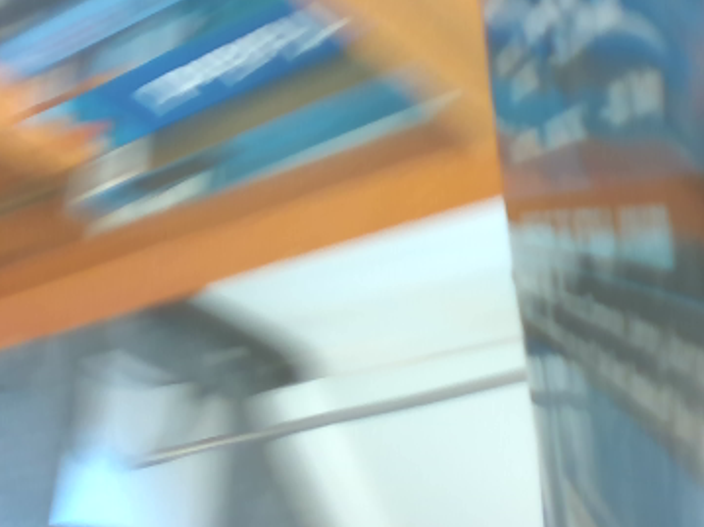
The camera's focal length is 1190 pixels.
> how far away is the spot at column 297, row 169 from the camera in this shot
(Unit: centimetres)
41.2 cm
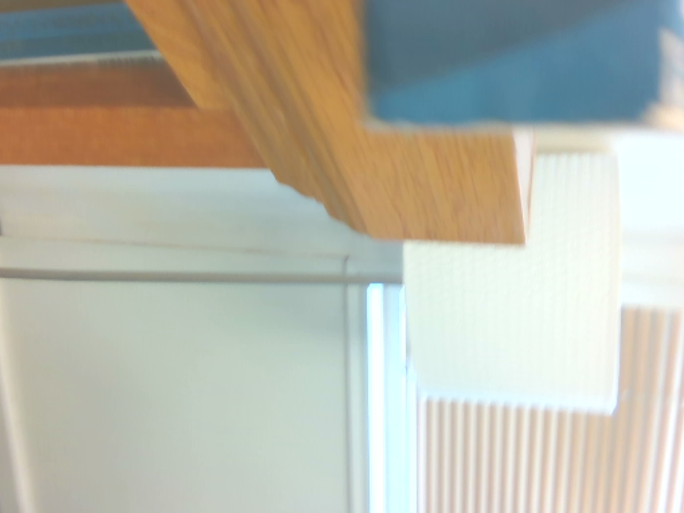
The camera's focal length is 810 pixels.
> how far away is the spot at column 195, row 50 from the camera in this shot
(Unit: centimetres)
22.5 cm
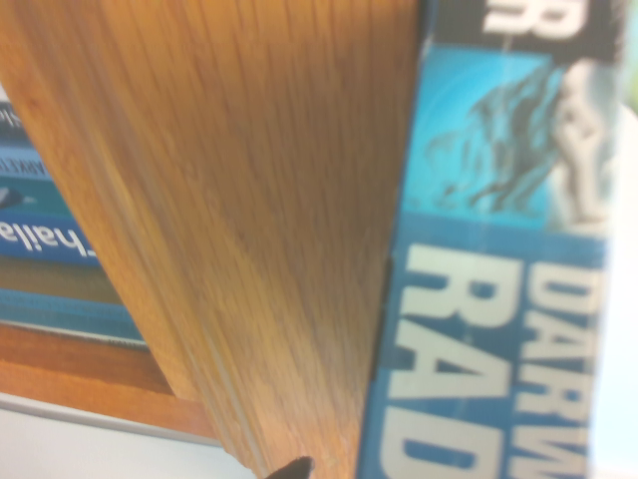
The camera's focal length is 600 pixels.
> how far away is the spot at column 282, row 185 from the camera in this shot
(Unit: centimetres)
12.2 cm
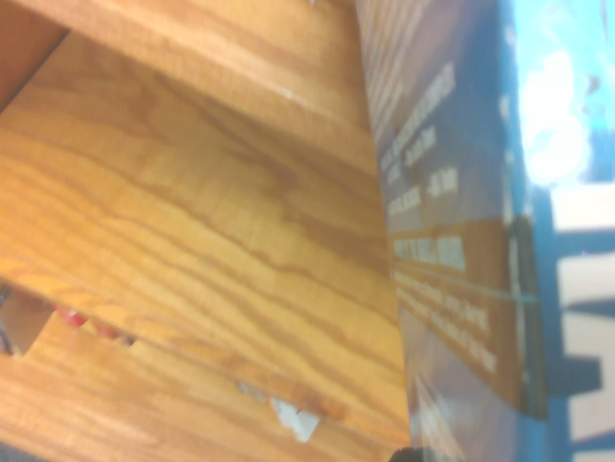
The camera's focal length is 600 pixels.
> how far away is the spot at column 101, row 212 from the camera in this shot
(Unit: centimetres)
54.0 cm
